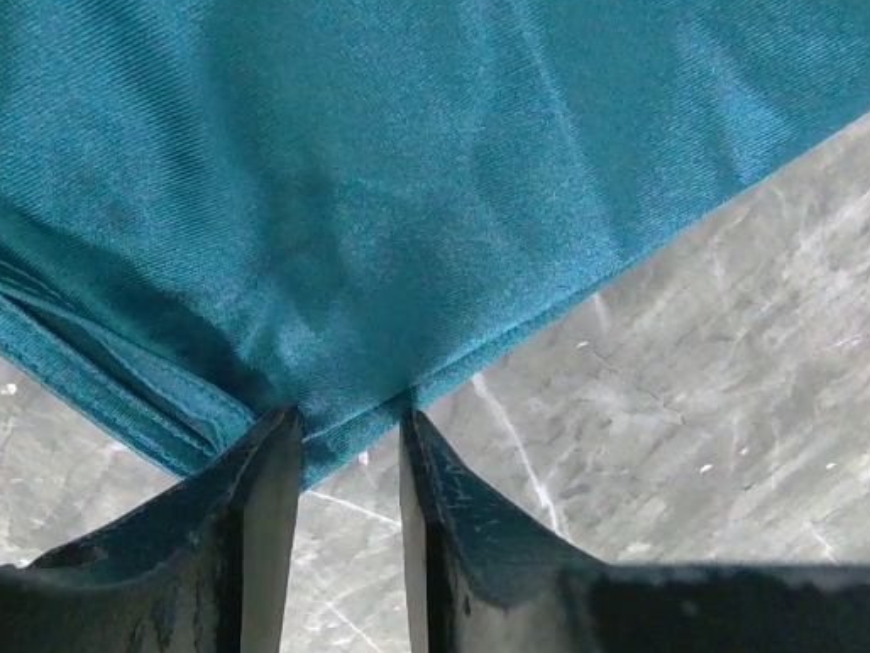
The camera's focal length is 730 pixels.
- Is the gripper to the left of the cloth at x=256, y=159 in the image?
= No
